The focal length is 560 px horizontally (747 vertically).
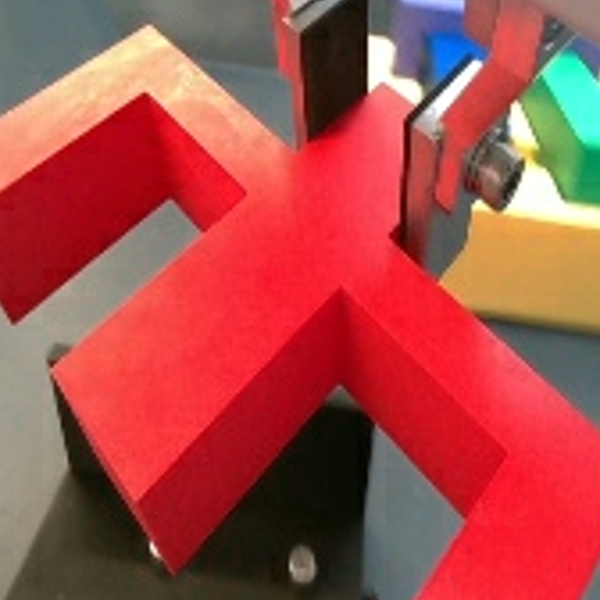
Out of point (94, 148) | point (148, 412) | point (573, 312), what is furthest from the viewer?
point (573, 312)

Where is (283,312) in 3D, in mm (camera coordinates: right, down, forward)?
(-3, 2, 120)

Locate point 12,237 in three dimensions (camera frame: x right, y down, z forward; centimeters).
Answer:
(-7.4, -1.2, 15.0)

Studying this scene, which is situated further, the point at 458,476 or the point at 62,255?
the point at 62,255

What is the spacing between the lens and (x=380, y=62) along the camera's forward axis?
0.44 metres

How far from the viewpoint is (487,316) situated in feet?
1.04

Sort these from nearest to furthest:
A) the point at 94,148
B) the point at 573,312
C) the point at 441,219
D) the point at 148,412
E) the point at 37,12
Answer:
the point at 148,412
the point at 441,219
the point at 94,148
the point at 573,312
the point at 37,12

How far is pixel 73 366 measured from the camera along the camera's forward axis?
115mm

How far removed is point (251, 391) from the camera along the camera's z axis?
0.373 ft

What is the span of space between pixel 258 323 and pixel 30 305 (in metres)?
0.08

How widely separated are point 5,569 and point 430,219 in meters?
0.18

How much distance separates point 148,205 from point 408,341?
0.320 ft

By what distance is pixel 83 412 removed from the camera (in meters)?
0.11

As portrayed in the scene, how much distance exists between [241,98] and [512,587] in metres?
0.48

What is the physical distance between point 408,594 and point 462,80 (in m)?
0.14

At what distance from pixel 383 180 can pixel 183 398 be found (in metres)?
0.06

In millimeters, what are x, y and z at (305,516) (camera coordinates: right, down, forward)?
(2, 63, 216)

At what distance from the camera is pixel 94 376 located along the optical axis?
114 mm

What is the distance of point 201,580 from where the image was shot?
19.8 centimetres

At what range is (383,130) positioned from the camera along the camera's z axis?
0.15 metres

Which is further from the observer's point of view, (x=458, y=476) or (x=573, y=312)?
(x=573, y=312)

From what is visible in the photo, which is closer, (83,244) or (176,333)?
(176,333)

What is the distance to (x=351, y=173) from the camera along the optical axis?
0.14 meters
